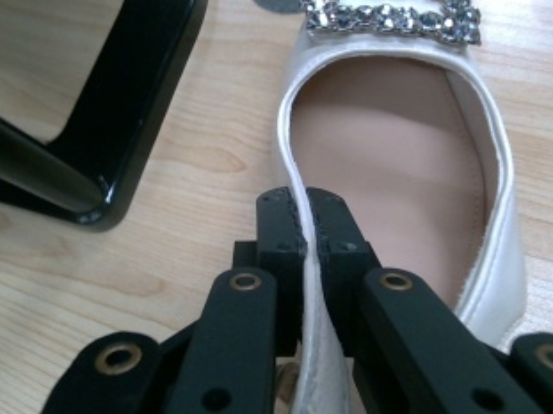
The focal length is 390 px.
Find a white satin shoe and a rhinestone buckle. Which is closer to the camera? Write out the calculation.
White satin shoe: at (393, 139), depth ≈ 14.9 cm
Rhinestone buckle: at (448, 27), depth ≈ 11.5 cm
Comparison: 11.5 < 14.9
Answer: rhinestone buckle
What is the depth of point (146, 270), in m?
0.158
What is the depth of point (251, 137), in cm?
16.8
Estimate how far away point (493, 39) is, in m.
0.162
